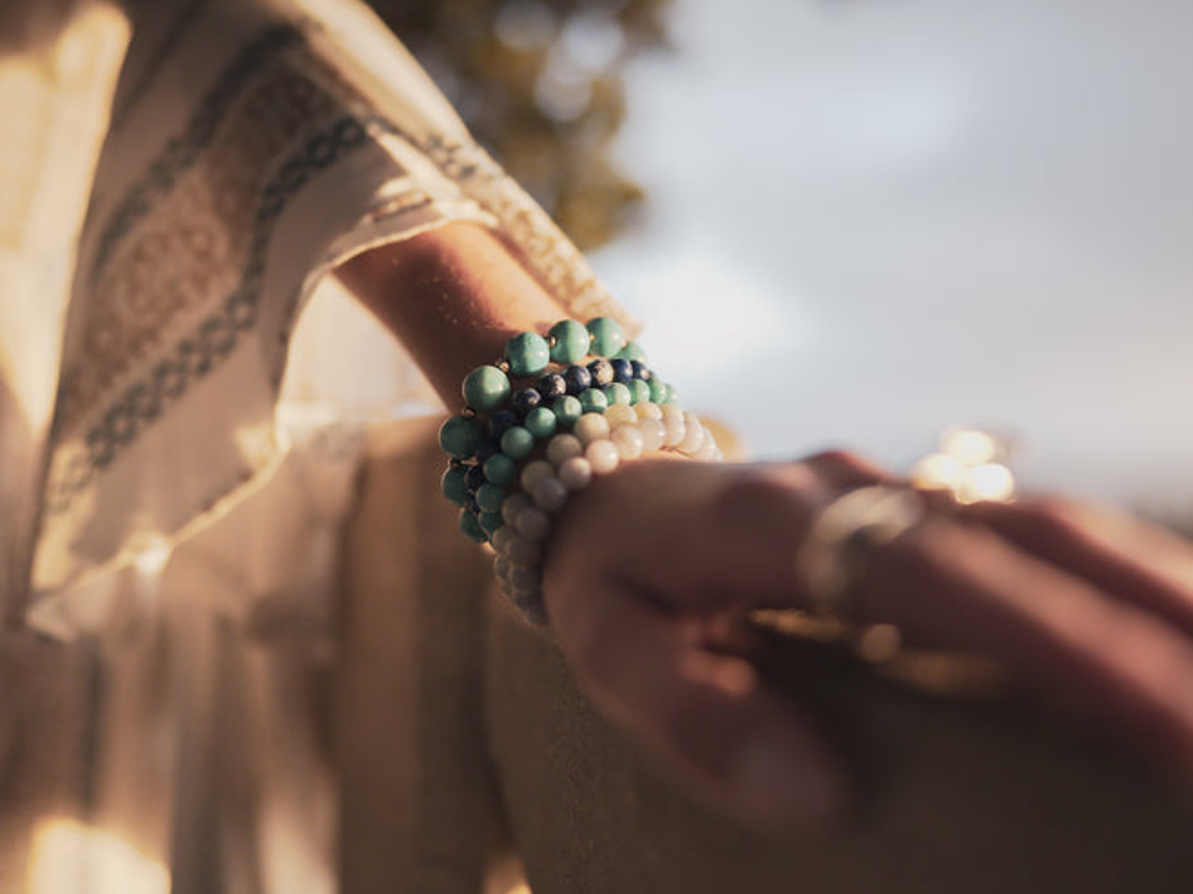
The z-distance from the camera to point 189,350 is 34.7 cm.
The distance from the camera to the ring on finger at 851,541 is 16.2 cm.
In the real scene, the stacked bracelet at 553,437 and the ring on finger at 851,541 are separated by 8.6 cm, point to point.
